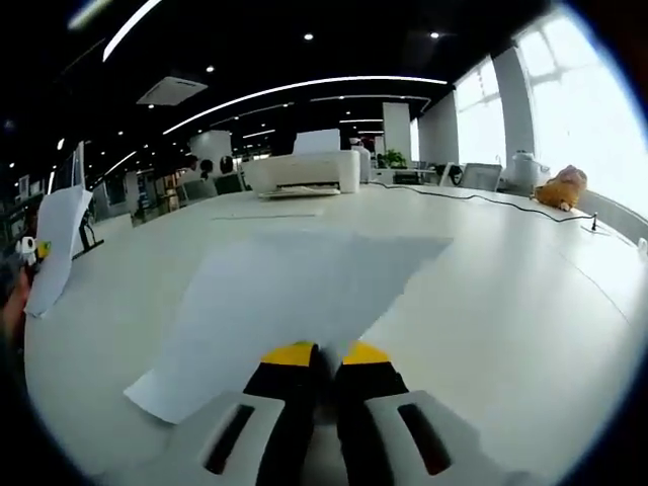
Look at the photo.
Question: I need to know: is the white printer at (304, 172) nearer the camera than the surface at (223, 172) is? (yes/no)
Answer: yes

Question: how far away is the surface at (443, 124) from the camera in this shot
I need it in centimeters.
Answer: 363.4 cm or so.

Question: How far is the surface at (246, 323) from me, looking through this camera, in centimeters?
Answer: I'd estimate 14.6 cm.

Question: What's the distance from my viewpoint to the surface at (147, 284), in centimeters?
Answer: 19.7 cm.

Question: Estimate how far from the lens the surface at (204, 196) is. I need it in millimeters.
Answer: That's 2717 mm.

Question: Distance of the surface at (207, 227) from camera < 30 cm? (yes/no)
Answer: no

